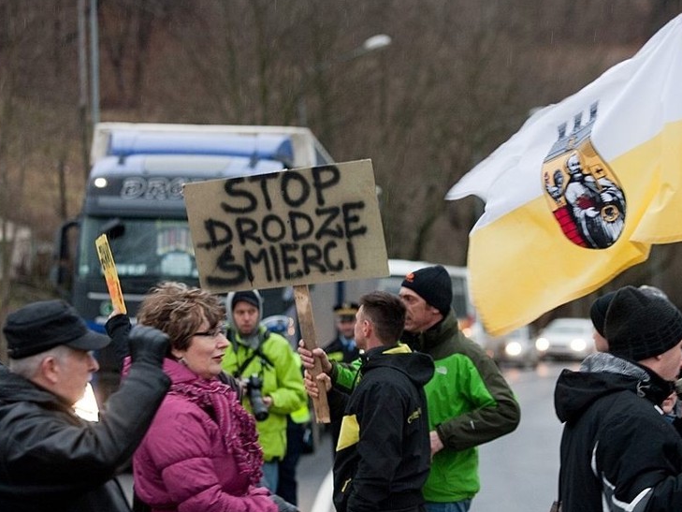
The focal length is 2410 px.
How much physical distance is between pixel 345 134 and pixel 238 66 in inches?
397

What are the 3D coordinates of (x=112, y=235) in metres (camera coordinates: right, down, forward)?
(-2.55, -0.23, 26.95)

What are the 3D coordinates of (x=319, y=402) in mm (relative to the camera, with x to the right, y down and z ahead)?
(-89, 606, 10005)

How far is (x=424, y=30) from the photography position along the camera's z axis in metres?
76.2

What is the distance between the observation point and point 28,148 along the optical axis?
134ft

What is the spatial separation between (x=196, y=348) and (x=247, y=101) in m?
52.1

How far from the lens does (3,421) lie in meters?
6.99

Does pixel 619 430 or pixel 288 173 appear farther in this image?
pixel 288 173

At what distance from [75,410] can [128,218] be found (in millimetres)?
19133

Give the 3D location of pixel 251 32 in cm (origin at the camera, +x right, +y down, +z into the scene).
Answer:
(-226, -562, 6053)

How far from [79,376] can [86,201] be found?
67.3 feet

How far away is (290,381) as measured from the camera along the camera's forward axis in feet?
52.9

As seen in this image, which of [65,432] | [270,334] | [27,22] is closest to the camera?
[65,432]

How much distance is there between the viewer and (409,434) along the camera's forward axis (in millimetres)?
9563

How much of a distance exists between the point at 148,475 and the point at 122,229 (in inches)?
749

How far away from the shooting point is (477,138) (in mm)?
77633

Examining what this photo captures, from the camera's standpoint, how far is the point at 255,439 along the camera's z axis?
861 cm

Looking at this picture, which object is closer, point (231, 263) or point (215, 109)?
point (231, 263)

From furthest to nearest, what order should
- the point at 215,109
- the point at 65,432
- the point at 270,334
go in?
1. the point at 215,109
2. the point at 270,334
3. the point at 65,432

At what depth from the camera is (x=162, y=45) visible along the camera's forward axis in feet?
221

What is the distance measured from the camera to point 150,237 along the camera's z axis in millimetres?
26927

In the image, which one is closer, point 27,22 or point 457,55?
point 27,22

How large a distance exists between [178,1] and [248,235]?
5913cm
